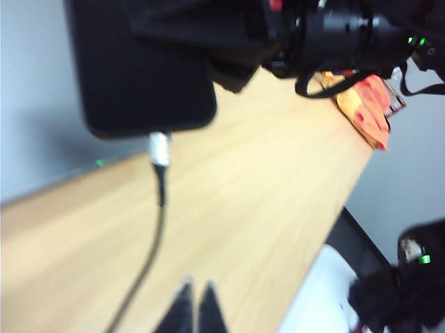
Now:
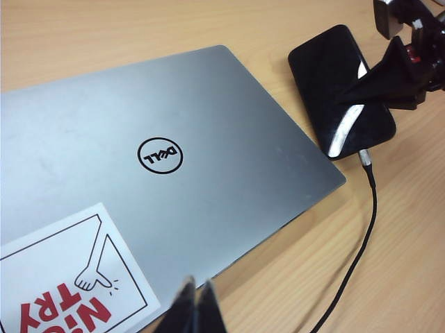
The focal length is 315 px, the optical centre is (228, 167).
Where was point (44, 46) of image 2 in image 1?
out of view
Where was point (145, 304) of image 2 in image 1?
out of view
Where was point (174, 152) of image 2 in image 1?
out of view
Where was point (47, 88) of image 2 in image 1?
out of view
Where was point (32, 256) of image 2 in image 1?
out of view
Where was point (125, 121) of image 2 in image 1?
out of view
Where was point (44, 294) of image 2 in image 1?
out of view
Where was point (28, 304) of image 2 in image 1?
out of view
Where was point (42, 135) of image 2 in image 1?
out of view
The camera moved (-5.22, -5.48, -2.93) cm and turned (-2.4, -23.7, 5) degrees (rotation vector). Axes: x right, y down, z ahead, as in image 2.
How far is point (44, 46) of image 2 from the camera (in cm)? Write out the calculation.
Match in image 1: out of view, so can't triangulate
Depth by eye ≈ 34.3 cm
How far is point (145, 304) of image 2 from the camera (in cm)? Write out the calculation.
Match in image 1: out of view, so can't triangulate
Depth by eye ≈ 21.6 cm
